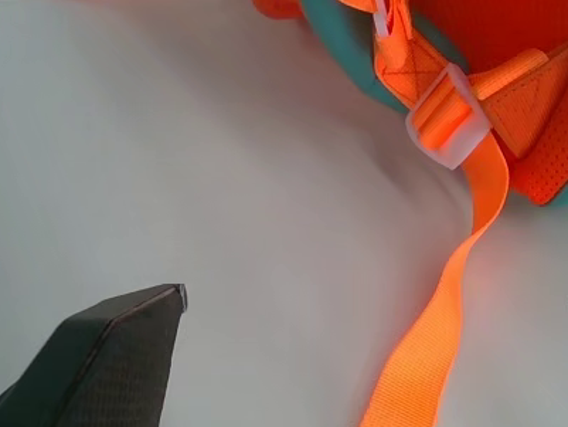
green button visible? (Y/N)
N.
